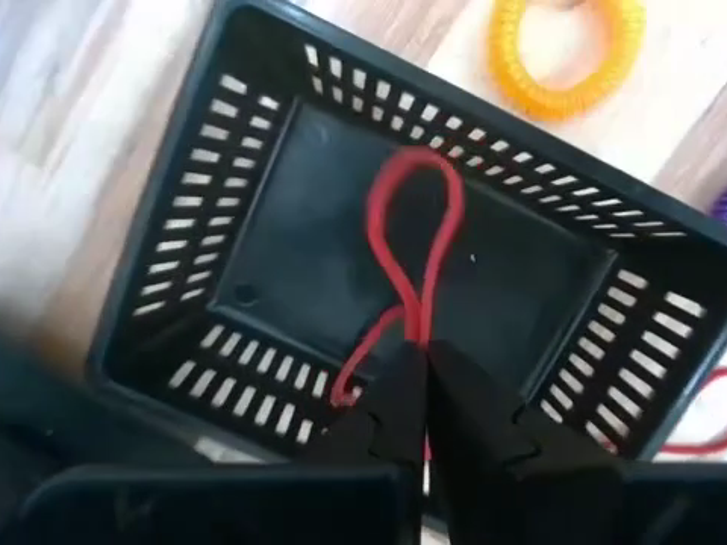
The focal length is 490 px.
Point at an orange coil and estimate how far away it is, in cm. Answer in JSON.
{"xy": [550, 105], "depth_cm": 16.5}
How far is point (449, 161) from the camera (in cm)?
16.7
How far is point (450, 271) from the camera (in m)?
0.180
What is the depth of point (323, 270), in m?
0.179
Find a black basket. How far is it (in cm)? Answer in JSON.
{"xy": [600, 289], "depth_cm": 17.9}
